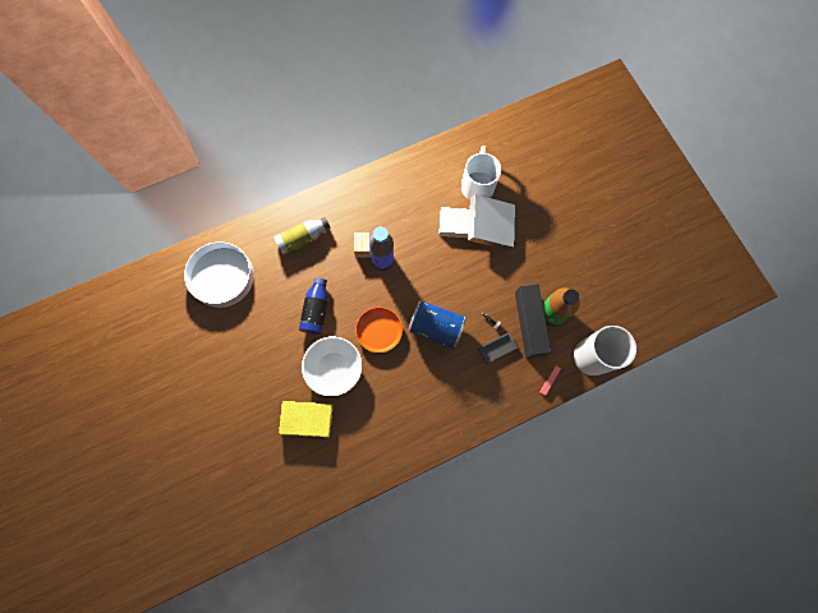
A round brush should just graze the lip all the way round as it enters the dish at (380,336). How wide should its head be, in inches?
3.9
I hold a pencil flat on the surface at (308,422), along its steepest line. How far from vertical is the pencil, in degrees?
90
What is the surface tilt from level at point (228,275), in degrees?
0
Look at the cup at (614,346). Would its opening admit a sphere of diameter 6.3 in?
no
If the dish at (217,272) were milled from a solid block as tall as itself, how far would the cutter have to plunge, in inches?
1.3
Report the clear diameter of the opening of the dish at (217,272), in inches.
5.6
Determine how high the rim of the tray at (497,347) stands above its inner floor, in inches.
0.3
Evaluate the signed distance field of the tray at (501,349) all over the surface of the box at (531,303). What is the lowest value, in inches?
0.7
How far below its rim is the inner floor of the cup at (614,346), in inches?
5.0
